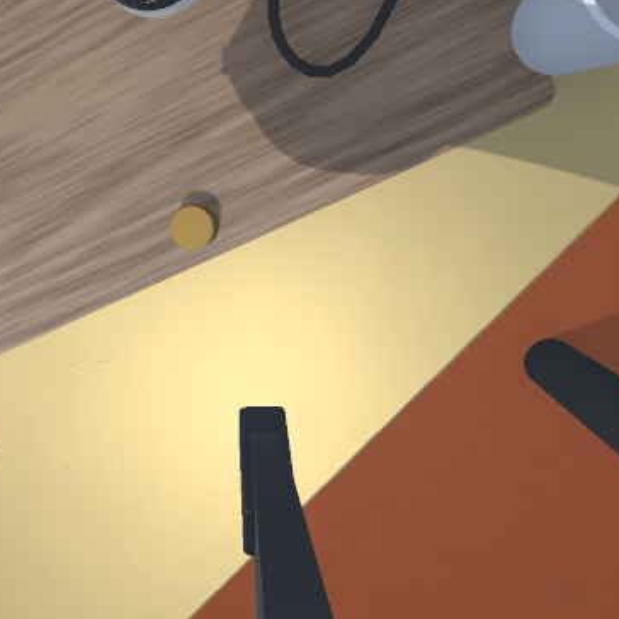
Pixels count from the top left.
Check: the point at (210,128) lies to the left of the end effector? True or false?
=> False
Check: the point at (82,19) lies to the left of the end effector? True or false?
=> True
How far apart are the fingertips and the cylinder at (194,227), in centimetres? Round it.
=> About 23 cm from the cylinder at (194,227).
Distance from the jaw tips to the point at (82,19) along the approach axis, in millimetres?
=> 296 mm ahead.
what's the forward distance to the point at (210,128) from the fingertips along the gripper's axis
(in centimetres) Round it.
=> Approximately 26 cm.
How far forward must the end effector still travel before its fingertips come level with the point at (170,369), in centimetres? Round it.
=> 22 cm.
